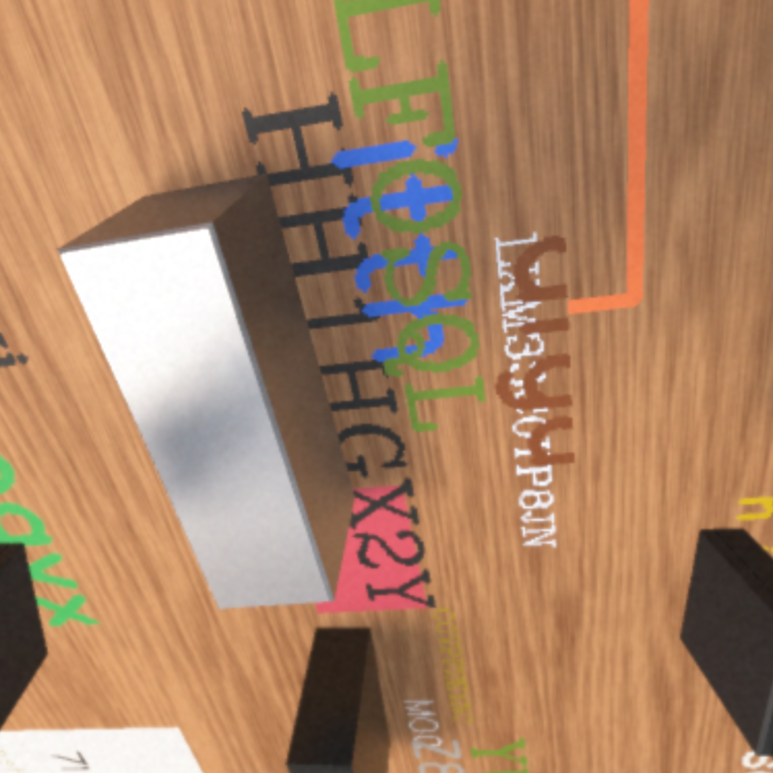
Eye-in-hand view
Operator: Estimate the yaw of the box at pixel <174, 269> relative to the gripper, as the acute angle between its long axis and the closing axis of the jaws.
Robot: 79 deg
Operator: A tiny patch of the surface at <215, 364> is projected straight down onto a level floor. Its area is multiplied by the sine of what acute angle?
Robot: 90 deg
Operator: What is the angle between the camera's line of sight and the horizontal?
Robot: 59 deg
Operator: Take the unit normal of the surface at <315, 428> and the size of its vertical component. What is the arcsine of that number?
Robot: 0 deg
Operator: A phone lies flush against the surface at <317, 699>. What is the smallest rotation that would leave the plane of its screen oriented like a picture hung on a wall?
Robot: 0 deg
